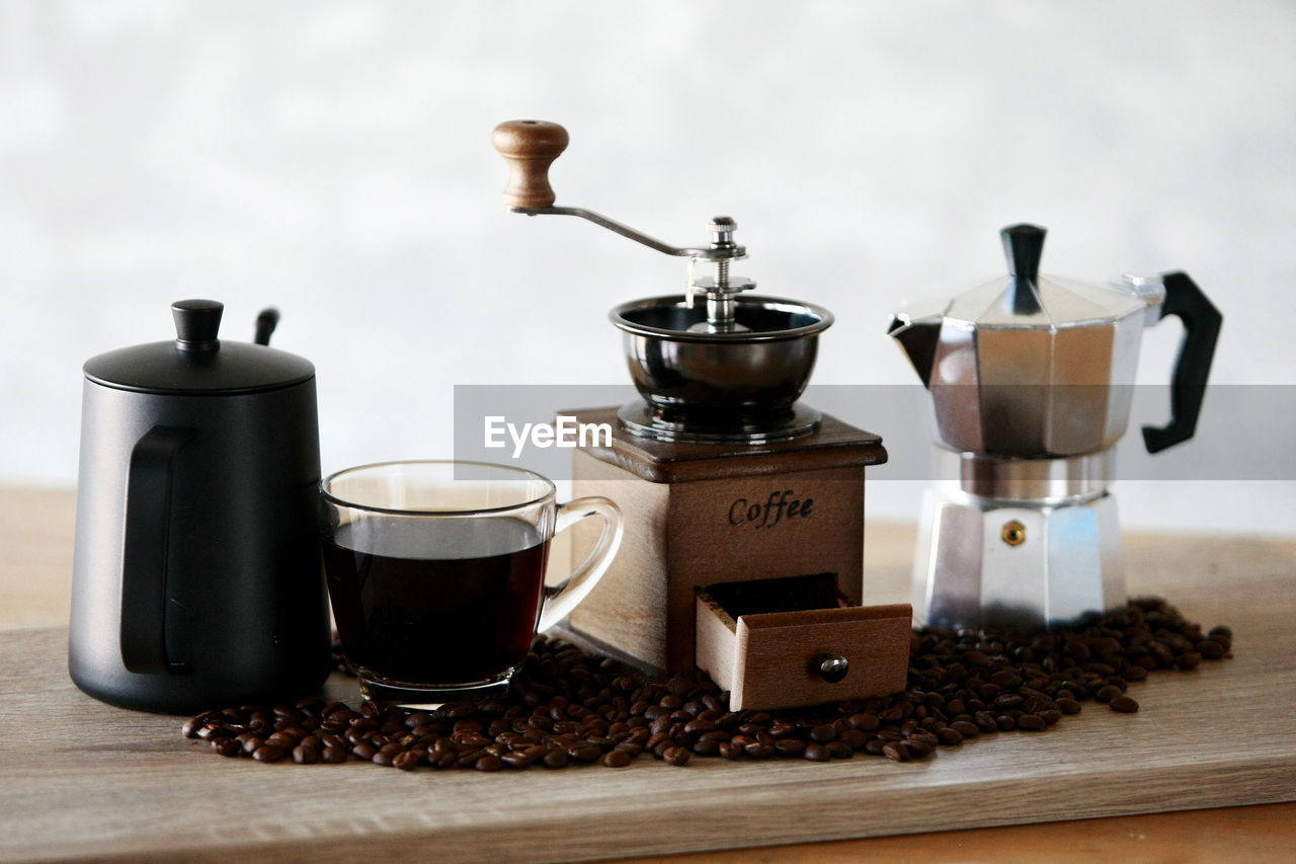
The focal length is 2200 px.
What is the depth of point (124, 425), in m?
0.817
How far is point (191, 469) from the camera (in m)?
0.814
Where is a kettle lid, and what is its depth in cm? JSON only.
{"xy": [197, 360], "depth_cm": 82.7}
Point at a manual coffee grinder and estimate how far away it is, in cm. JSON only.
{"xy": [726, 484], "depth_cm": 87.7}
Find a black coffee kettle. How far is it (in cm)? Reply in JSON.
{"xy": [199, 522], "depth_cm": 81.8}
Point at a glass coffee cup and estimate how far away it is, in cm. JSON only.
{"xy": [448, 573], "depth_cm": 82.0}
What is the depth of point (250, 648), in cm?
83.7
